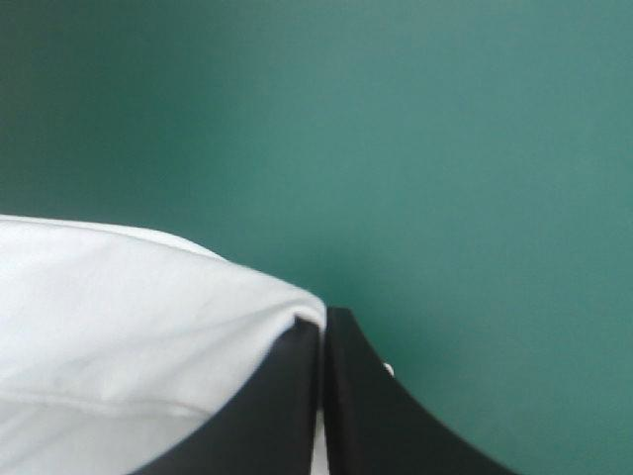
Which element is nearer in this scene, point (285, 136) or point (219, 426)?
point (219, 426)

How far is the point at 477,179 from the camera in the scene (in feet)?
0.71

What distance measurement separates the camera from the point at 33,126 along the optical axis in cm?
22.8

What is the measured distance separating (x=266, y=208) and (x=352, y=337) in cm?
12.4

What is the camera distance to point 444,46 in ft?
0.75

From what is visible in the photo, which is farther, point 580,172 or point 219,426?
point 580,172

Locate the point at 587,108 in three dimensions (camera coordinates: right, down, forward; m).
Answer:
(0.121, -0.047, 0.221)

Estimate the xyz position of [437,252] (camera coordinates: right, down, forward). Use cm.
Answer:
(5.2, 1.7, 21.1)

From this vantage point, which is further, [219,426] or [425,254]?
[425,254]

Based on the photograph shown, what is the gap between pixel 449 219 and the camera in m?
0.21

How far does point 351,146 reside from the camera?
8.72 inches

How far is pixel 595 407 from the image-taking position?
19.7 centimetres

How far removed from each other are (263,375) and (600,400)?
17.2 centimetres

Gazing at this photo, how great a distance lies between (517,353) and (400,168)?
9.1 centimetres

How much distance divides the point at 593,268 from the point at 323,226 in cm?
11.5

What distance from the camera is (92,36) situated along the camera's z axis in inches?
9.27

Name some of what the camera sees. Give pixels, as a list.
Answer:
- T-shirt (129, 328)

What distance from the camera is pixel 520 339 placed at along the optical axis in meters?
0.20
